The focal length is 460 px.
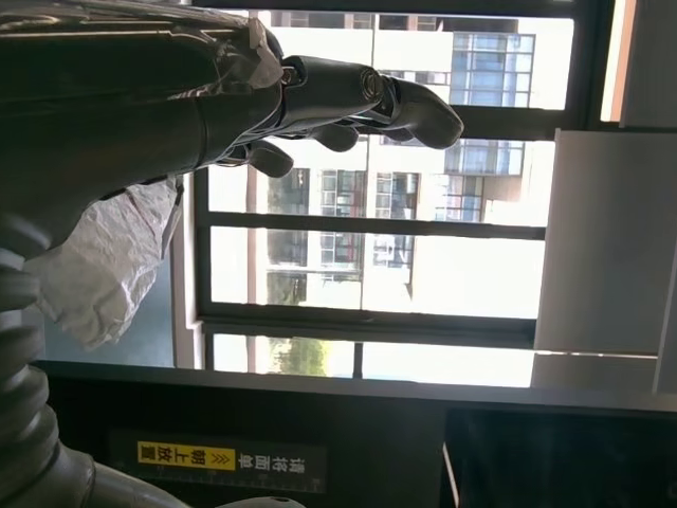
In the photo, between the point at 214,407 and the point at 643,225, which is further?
the point at 643,225

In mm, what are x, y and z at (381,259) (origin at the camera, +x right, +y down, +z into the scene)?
(195, 27, 2086)

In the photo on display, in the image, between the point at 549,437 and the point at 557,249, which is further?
the point at 557,249

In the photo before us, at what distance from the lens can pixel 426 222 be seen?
6.654 feet

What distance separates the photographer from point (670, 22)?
66.35 inches

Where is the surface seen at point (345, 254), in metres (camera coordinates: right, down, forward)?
(0.032, 0.003, 2.105)

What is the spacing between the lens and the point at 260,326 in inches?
83.01

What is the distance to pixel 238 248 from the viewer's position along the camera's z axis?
7.060 feet

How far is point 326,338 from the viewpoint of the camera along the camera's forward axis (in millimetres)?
2104

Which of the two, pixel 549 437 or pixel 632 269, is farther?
pixel 632 269

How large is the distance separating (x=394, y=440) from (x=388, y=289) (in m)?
1.731

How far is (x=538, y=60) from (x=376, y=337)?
4.480 feet

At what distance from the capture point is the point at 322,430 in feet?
1.246

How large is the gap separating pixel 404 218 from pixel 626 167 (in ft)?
2.904

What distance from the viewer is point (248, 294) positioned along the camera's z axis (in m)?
2.176

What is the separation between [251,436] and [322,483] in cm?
7.2

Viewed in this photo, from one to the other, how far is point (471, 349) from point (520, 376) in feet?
0.798

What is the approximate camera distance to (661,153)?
172.1cm

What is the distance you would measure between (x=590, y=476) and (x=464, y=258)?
1.718m

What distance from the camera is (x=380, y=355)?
2.102 metres

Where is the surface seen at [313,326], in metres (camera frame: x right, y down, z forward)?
(-0.114, 0.333, 2.108)
